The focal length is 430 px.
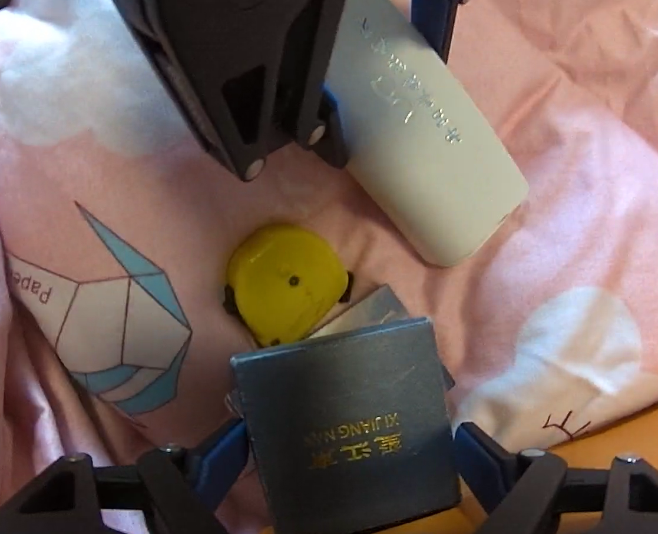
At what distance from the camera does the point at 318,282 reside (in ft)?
0.678

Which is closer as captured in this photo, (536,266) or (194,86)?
(194,86)

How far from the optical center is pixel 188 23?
0.229ft

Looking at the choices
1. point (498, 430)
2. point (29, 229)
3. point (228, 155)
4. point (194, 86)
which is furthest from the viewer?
point (498, 430)

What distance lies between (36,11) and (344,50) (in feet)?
0.442

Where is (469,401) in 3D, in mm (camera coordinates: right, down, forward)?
(65, 62, 192)

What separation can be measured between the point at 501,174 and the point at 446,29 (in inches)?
2.73

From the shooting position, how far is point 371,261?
21.6 centimetres

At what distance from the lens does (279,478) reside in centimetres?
11.8

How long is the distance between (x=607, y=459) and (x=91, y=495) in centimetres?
19.1

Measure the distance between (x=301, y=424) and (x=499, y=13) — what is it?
242mm

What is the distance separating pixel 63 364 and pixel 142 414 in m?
0.041

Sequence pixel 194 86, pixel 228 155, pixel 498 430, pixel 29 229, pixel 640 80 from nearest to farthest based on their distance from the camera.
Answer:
pixel 194 86
pixel 228 155
pixel 29 229
pixel 498 430
pixel 640 80

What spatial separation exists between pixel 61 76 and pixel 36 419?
0.132 m

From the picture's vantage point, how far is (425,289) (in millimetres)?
206

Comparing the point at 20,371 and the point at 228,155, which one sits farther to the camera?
the point at 20,371

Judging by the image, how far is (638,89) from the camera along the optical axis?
21.1 cm

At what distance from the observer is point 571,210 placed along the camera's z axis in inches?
7.53

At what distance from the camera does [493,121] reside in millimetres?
208

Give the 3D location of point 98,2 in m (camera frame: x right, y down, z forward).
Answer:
(-0.091, -0.108, 0.135)

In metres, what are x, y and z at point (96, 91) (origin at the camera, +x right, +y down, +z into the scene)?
(-0.085, -0.067, 0.138)

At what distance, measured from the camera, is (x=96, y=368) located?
0.515 ft

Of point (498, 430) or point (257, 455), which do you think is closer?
point (257, 455)
